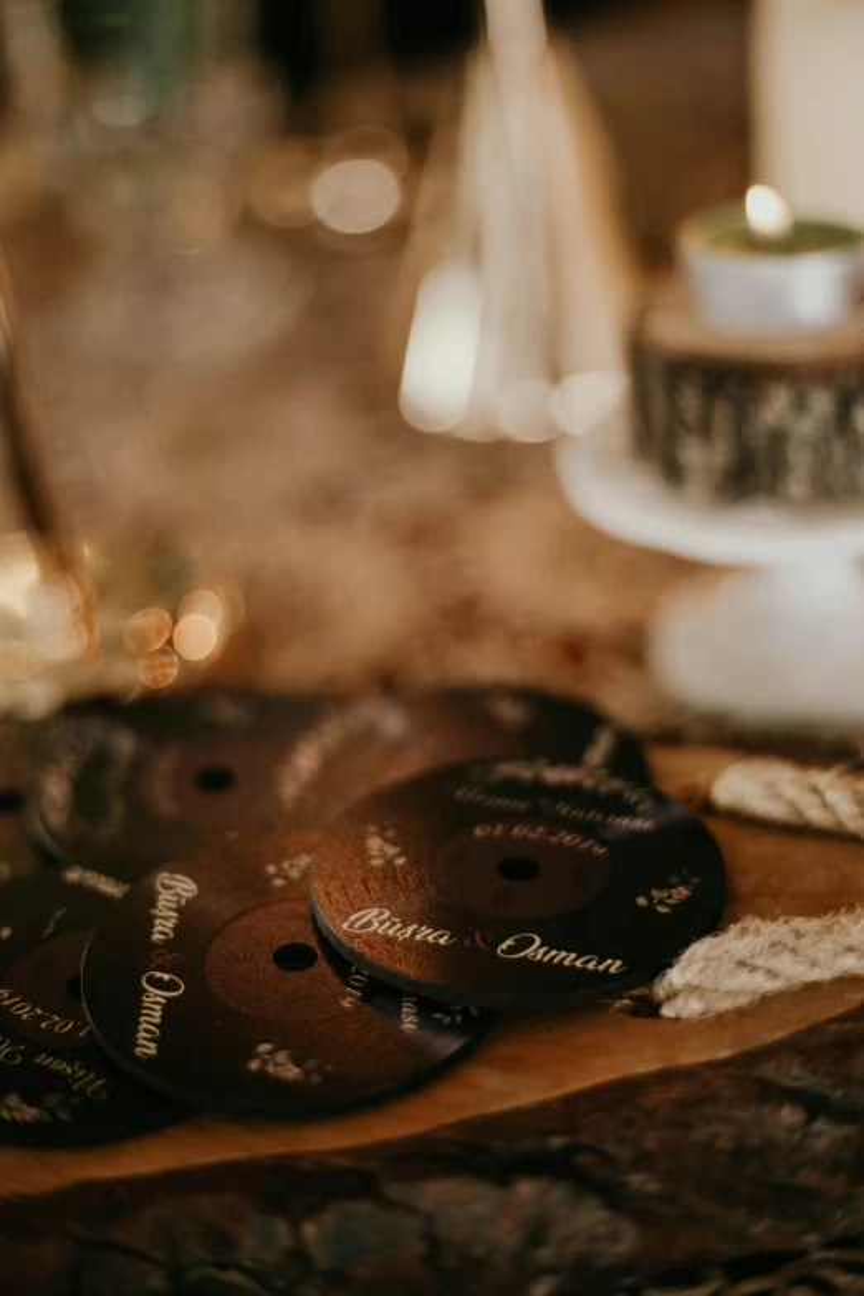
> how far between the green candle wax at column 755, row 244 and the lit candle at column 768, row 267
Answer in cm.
1.9 centimetres.
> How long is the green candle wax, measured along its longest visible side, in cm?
3.8 centimetres.
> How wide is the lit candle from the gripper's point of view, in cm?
3.7 centimetres.
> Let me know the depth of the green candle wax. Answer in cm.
44.1 centimetres.
